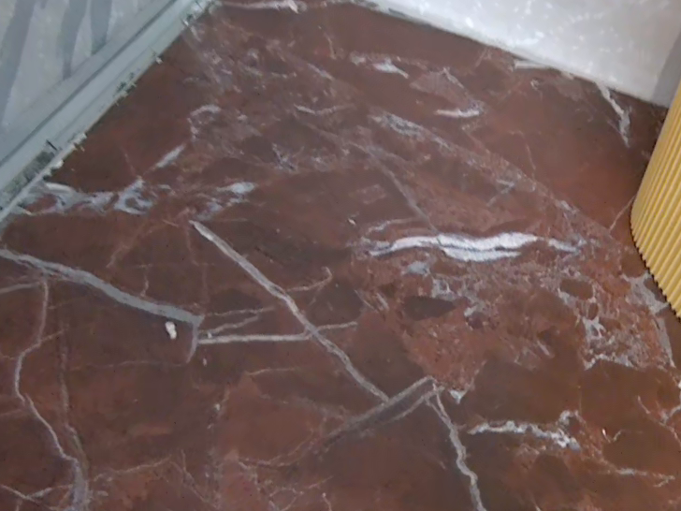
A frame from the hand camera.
Range to the point at column 299, row 472?
about 29 centimetres

Measure how much further back the point at column 396, row 20 is relative to the point at column 561, row 330.
about 16 centimetres

Depth reading at the point at column 386, row 291?
about 35 centimetres

